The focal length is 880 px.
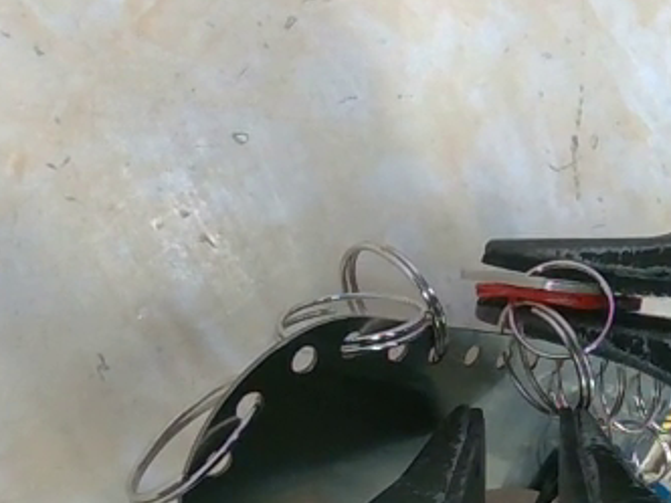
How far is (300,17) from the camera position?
19.8 cm

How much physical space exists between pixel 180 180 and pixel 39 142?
0.025 meters

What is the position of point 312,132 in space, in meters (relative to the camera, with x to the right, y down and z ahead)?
(-0.004, -0.025, 0.196)

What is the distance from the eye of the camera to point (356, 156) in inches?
7.88

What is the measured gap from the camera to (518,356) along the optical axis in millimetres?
149

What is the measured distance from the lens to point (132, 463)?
170 millimetres

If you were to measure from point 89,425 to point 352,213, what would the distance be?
0.228ft

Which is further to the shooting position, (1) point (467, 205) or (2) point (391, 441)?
(1) point (467, 205)

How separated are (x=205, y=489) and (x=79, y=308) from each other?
0.200 ft

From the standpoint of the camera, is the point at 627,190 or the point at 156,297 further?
the point at 627,190

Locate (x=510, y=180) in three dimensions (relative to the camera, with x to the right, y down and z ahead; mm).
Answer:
(45, -18, 221)

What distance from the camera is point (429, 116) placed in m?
0.211

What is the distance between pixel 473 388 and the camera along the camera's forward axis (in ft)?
0.478

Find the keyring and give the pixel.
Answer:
(433, 320)

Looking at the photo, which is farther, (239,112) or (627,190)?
(627,190)

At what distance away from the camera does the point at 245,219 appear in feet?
0.611

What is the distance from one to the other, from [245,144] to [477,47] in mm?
69

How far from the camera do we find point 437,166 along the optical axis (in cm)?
21.0
